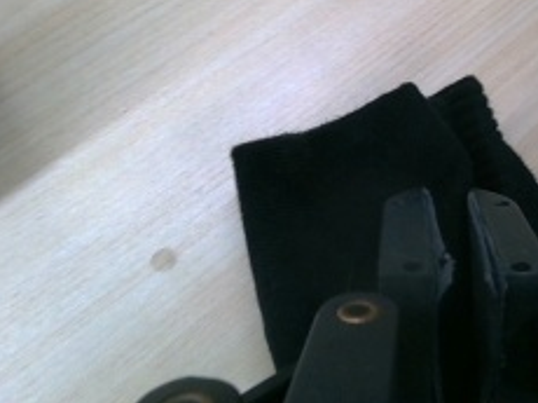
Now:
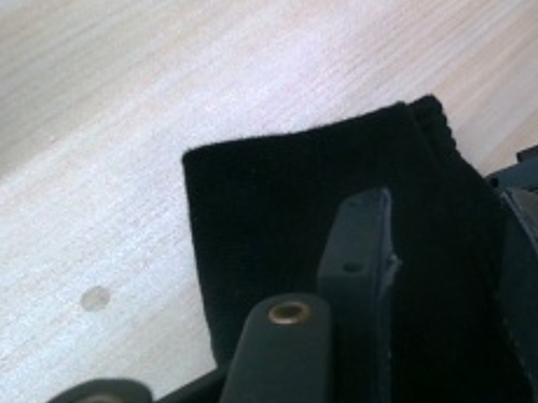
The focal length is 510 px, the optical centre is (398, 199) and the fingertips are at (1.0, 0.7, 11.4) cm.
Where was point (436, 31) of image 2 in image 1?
[477, 17]
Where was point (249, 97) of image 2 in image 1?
[302, 75]
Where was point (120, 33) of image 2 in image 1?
[184, 12]
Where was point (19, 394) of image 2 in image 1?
[98, 345]
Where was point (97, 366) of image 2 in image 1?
[166, 321]
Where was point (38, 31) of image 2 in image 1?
[109, 7]
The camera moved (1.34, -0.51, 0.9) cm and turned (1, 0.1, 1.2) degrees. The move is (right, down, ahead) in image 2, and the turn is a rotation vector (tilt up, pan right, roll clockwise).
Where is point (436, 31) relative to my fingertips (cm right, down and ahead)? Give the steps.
Same point in image 1: (477, 17)
Lens distortion: small
With the camera's turn undone = (477, 17) rotated by (-1, -0.1, -1.2) degrees = (472, 25)
Parallax in x = 472 - 436 = 36 px
Pixels from centre = 472 - 398 = 74 px
Depth = (focal length * move right - pixels from centre * move ahead) / parallax = (510 * 1.34 - 74 * 0.9) / 36 = (683.4 - 66.6) / 36 = 616.8 / 36 = 17.1 cm
Right of the camera = (x - centre x) * depth / focal length = (436 - 398) * 17.1 / 510 = 1.3 cm
Down from the camera = (y - centre y) * depth / focal length = (31 - 199) * 17.1 / 510 = -5.6 cm
From the fingertips = (right, down, depth) - fingertips = (1.3, -5.6, 17.1) - (1.0, 0.7, 11.4) = (0.3, -6.3, 5.7) cm
Between the fingers? no
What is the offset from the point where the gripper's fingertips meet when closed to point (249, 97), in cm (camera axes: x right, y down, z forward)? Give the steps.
Same point in image 1: (302, 75)
Lens distortion: small
With the camera's turn undone = (302, 75) rotated by (-1, -0.1, -1.2) degrees = (299, 86)
Parallax in x = 299 - 249 = 50 px
Pixels from centre = 299 - 398 = -99 px
Depth = (focal length * move right - pixels from centre * move ahead) / parallax = (510 * 1.34 - (-99) * 0.9) / 50 = (683.4 - (-89.1)) / 50 = 772.5 / 50 = 15.4 cm
Right of the camera = (x - centre x) * depth / focal length = (249 - 398) * 15.4 / 510 = -4.5 cm
Down from the camera = (y - centre y) * depth / focal length = (97 - 199) * 15.4 / 510 = -3.1 cm
From the fingertips = (right, down, depth) - fingertips = (-4.5, -3.1, 15.4) - (1.0, 0.7, 11.4) = (-5.5, -3.8, 4.0) cm
Between the fingers? no
